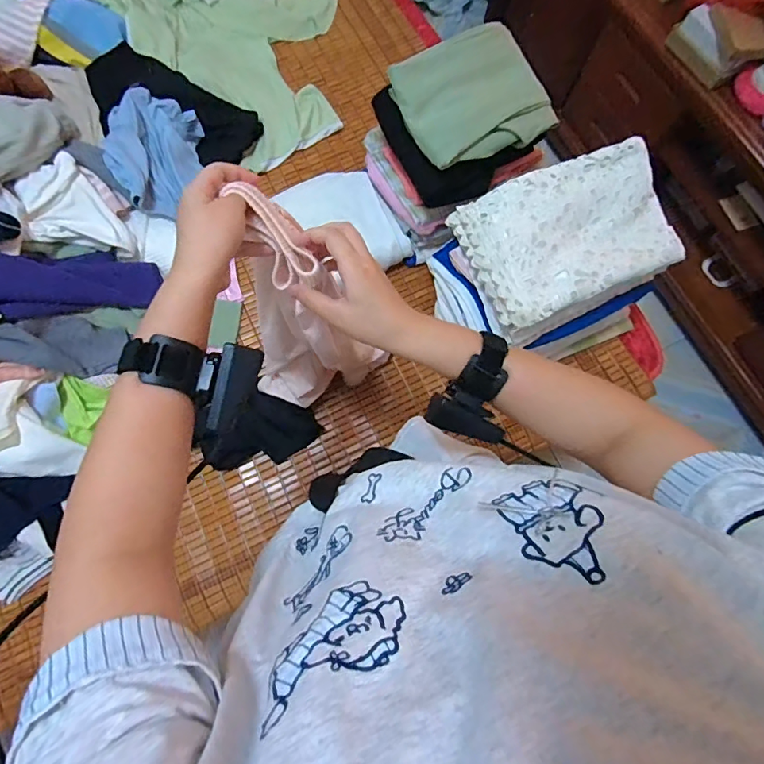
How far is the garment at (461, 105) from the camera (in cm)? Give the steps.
Endpoints: (407, 130), (533, 71)
Physical span: about 21.8 cm
Apparent span = sqrt((533 - 407)^2 + (130 - 71)^2) = 139 px
Focal length: about 460 px
Depth = focal length * physical span / apparent span = 460 * 21.8 / 139 = 72.1 cm
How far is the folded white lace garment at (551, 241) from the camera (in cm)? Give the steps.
Endpoints: (468, 279), (655, 190)
Physical span: about 31.8 cm
Apparent span = sqrt((655 - 468)^2 + (279 - 190)^2) = 207 px
Depth = focal length * physical span / apparent span = 460 * 31.8 / 207 = 70.7 cm
